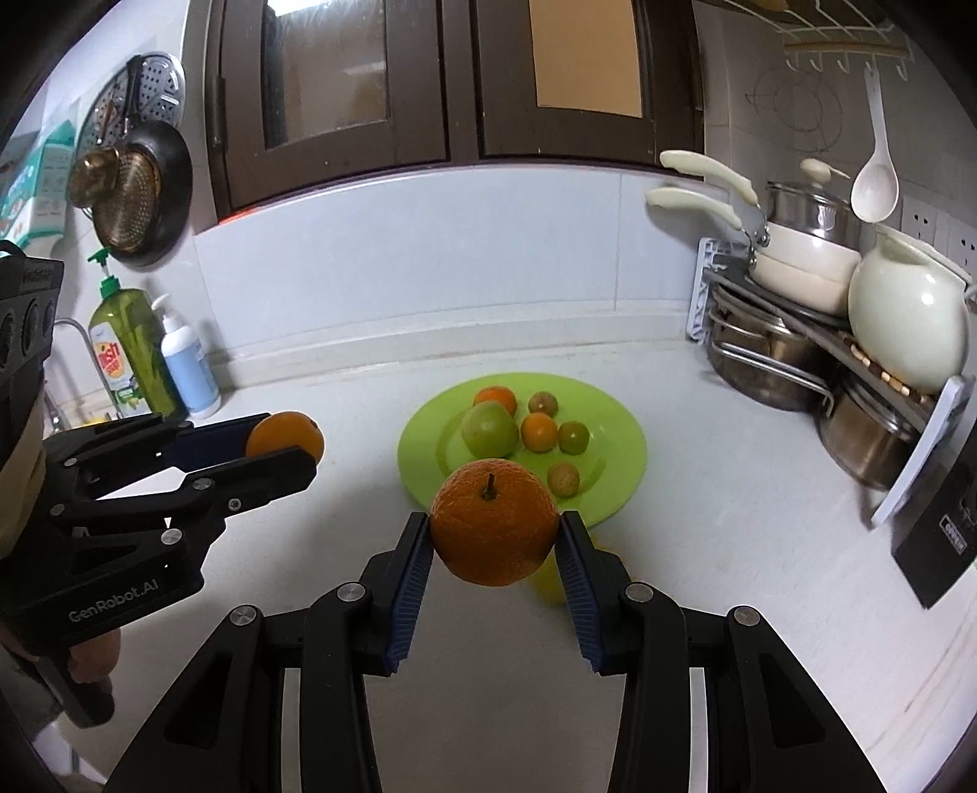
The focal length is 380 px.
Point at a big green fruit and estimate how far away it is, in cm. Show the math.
Pixel: (490, 433)
Edge pixels: (465, 443), (513, 419)
Size in pixels = √((513 − 465)² + (443 − 419)²) = 54 px
True size ≈ 4.5 cm
Distance = focal length × true size / size in pixels = 380 × 4.5 / 54 = 31.7 cm
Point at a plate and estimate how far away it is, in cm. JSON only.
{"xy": [432, 447], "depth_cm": 34.0}
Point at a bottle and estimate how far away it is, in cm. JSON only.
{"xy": [181, 345], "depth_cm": 35.9}
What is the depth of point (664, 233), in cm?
44.4
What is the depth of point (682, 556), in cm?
24.1
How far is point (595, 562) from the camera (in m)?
0.09
